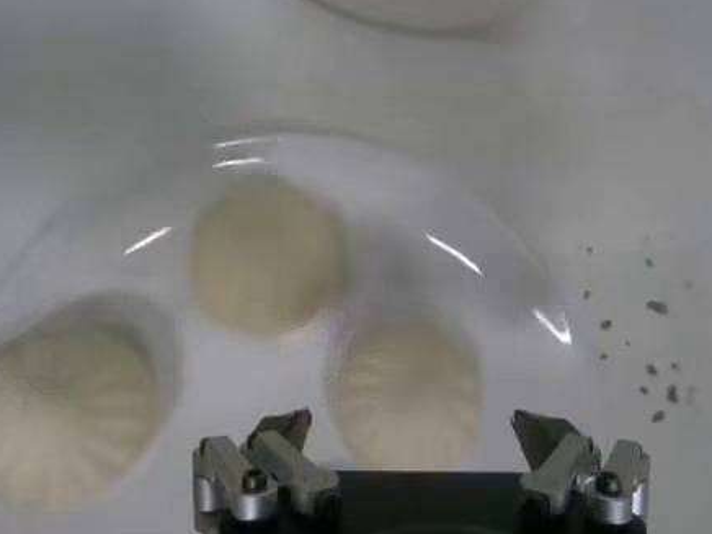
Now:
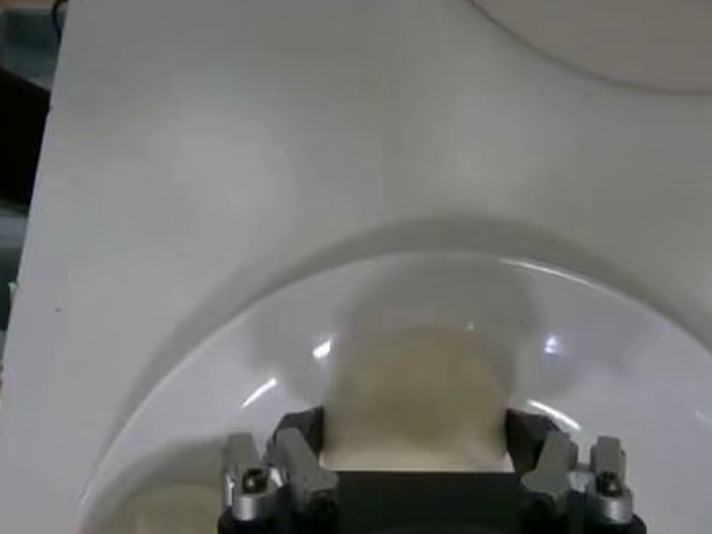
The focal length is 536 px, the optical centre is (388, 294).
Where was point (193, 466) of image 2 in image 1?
[69, 324]
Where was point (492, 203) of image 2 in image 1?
[305, 114]
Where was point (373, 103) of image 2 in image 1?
[203, 44]
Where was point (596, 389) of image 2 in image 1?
[396, 235]
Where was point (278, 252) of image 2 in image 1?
[132, 158]
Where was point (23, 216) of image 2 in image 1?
out of view
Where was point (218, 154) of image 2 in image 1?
[70, 85]
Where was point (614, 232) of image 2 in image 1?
[398, 130]
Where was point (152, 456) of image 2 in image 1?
[29, 317]
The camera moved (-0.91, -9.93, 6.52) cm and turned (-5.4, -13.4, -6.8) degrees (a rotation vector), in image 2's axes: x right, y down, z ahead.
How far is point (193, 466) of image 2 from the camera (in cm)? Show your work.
Same point in image 1: (69, 324)
Lens distortion: small
Without the rotation = (69, 324) rotated by (5.4, 13.4, 6.8) degrees = (221, 246)
Parallax in y = 246 - 466 = -220 px
Pixels from centre = 246 - 294 = -48 px
Depth = (focal length × move down - pixels from centre × move ahead) / parallax = (536 × (-9.93) - (-48) × 6.52) / (-220) = (-5322.48 - (-312.96)) / (-220) = -5009.52 / (-220) = 22.8 cm
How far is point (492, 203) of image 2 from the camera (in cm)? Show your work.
Same point in image 1: (305, 114)
Lens distortion: small
Without the rotation = (305, 114) rotated by (5.4, 13.4, 6.8) degrees = (456, 55)
Parallax in y = 55 - 203 = -148 px
Pixels from centre = 55 - 294 = -239 px
Depth = (focal length × move down - pixels from centre × move ahead) / parallax = (536 × (-9.93) - (-239) × 6.52) / (-148) = (-5322.48 - (-1558.28)) / (-148) = -3764.2 / (-148) = 25.4 cm
